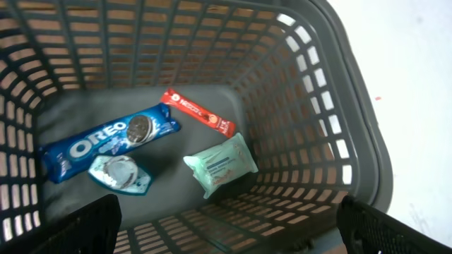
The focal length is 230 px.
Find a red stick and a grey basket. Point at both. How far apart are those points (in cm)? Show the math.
Red stick: at (198, 112), depth ≈ 44.8 cm
Grey basket: at (339, 106), depth ≈ 30.7 cm
Gap across the image ≈ 20.7 cm
Depth gap = 44.8 - 30.7 = 14.1 cm
Distance = √(gap across the image² + depth gap²) = √(20.7² + 14.1²) = 25.0 cm
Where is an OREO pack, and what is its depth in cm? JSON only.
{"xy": [106, 144], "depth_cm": 35.4}
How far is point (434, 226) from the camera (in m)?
0.468
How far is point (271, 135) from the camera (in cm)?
42.9
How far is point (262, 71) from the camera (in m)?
0.417
